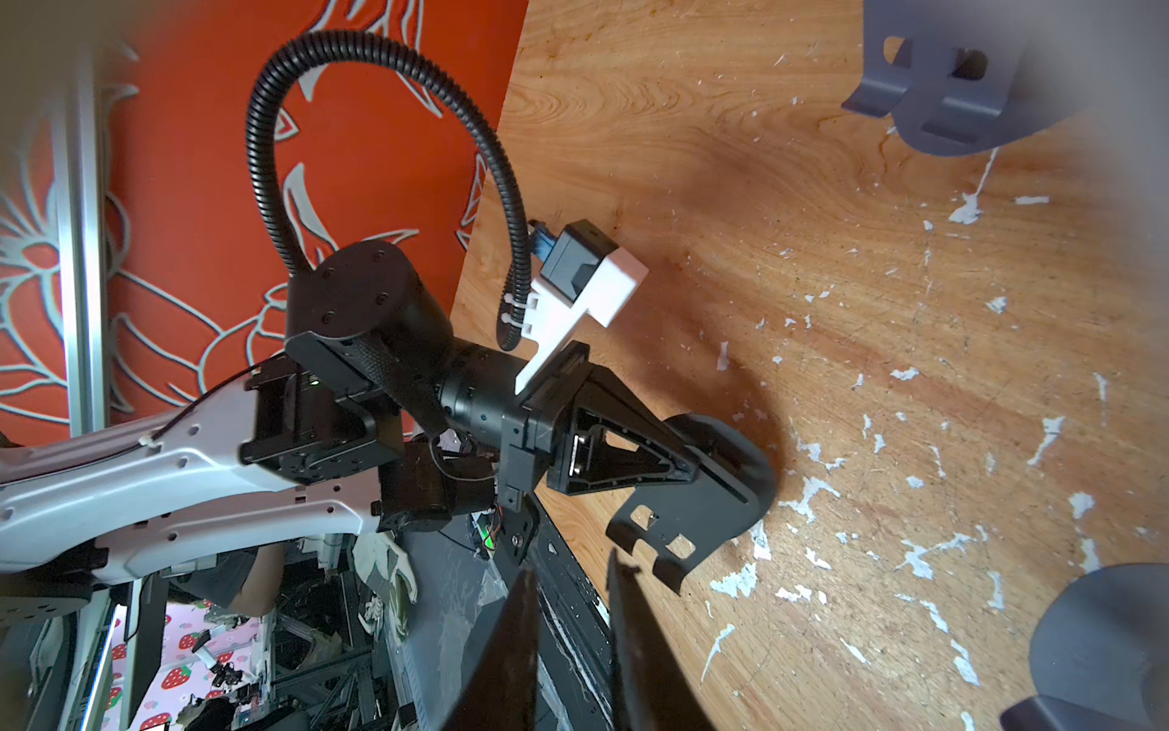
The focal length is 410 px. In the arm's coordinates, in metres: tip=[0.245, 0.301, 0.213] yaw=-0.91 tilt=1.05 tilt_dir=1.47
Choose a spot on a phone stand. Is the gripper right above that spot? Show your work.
Phone stand: at (719, 488)
Where the gripper would land: (869, 506)
Offset right in the picture ~ -0.061 m
Offset up in the picture ~ 0.005 m
Picture right, in the arm's axes = (cos(yaw), sin(yaw)) = (cos(-0.91), sin(-0.91)) = (0.614, -0.790)
Picture up, in the arm's axes = (-sin(yaw), cos(yaw)) = (0.790, 0.614)
Move = offset right * picture right + offset up * picture up = -0.061 * (0.614, -0.790) + 0.005 * (0.790, 0.614) = (-0.034, 0.051) m
New position = tip + move = (0.245, 0.301) + (-0.034, 0.051) = (0.211, 0.352) m
Length of the move = sqrt((-0.034)**2 + 0.051**2) = 0.061 m
Lined up (within 0.02 m)? 0.061 >= 0.02, so no
